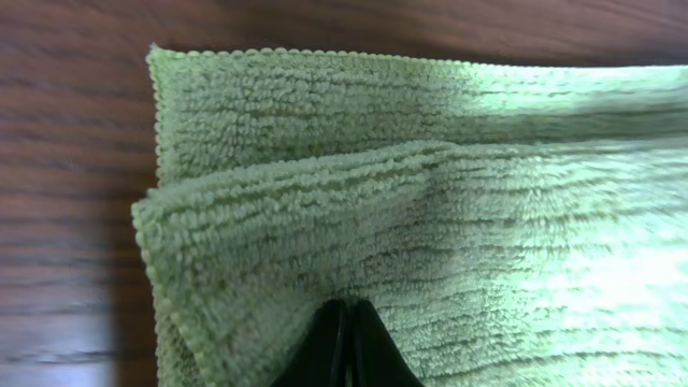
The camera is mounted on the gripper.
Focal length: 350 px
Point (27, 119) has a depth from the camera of 75 mm.
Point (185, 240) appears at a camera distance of 78 mm.
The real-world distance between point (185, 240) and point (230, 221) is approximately 10 mm.
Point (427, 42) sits 109 mm from the camera.
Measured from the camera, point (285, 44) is 93 mm away.
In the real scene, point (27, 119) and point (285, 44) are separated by 61 mm, point to point.
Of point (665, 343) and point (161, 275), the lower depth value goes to point (161, 275).
